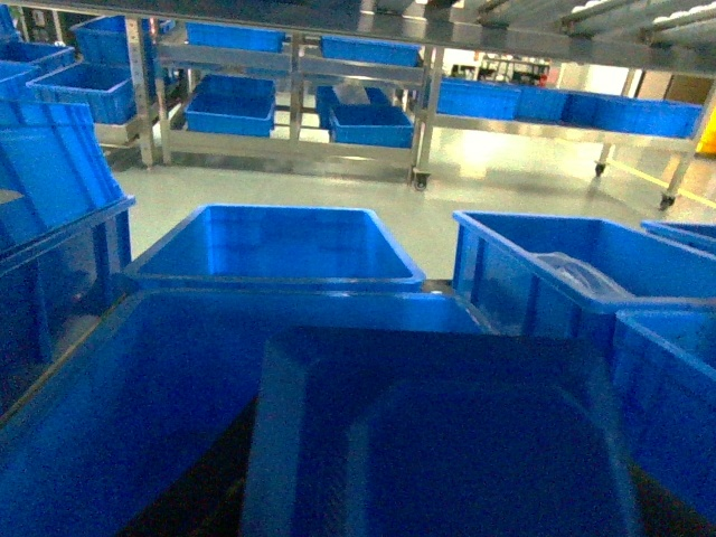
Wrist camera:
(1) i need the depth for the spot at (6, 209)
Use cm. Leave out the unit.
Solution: 49.5
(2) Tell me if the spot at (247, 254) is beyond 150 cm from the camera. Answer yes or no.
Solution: no
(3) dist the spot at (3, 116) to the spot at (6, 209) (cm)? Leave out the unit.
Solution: 12.8
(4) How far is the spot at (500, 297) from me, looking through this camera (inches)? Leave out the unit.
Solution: 28.6
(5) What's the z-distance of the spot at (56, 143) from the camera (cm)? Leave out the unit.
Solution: 63.0
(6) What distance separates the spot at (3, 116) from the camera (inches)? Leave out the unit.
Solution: 21.1
